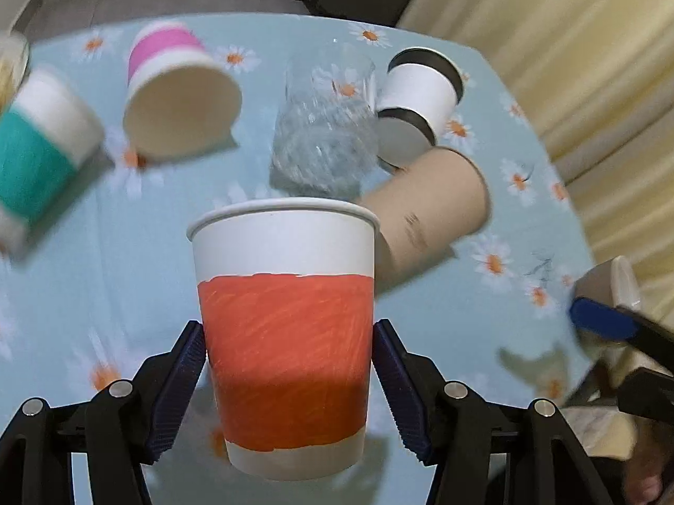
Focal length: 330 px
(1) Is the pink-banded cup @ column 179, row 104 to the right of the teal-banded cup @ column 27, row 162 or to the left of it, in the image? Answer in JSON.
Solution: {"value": "right"}
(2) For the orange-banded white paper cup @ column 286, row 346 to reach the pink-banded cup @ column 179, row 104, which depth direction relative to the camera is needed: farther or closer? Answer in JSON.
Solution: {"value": "farther"}
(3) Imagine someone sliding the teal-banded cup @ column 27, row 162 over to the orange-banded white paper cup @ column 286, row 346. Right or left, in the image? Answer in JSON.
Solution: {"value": "right"}
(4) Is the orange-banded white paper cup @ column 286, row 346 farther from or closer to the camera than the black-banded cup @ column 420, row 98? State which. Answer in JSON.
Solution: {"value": "closer"}
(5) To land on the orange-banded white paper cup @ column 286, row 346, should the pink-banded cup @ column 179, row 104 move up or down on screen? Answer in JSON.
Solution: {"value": "down"}
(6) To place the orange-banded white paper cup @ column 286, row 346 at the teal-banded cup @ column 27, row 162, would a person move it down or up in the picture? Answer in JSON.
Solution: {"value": "up"}
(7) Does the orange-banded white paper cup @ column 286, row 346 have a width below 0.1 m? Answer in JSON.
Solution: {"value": true}
